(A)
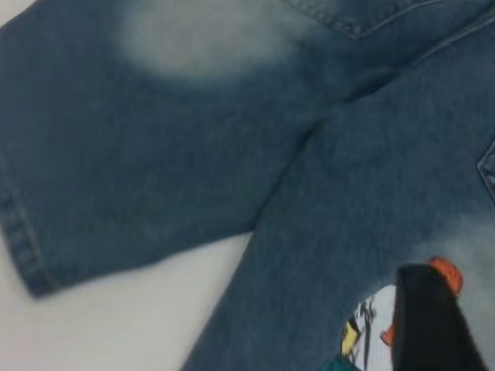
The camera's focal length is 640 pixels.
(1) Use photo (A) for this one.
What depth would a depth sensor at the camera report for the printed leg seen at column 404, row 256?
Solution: 39.4 cm
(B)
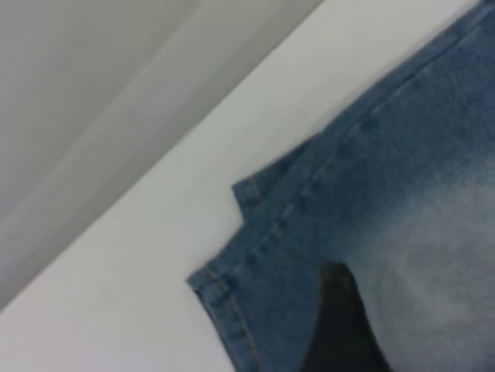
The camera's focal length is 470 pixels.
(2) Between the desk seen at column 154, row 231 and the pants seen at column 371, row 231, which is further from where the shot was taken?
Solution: the desk
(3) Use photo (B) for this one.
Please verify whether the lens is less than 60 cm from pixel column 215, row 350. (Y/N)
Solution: Y
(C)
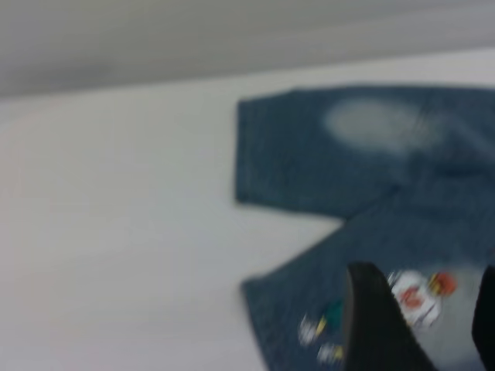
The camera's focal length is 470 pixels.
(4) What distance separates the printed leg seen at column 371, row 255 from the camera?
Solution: 51.4 cm
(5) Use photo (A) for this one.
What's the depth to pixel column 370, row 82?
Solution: 44.1 cm
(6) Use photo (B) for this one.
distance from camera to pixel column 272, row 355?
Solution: 30.9 cm
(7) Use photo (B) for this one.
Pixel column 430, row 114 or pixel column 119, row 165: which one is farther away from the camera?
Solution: pixel column 119, row 165
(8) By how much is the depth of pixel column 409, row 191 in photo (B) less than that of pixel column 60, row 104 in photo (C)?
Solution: 38.8 cm
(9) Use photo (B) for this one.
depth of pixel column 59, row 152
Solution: 39.8 cm
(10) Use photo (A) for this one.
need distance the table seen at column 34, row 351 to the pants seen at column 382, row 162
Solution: 24.0 cm
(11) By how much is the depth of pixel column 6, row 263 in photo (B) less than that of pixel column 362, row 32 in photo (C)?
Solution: 28.5 cm
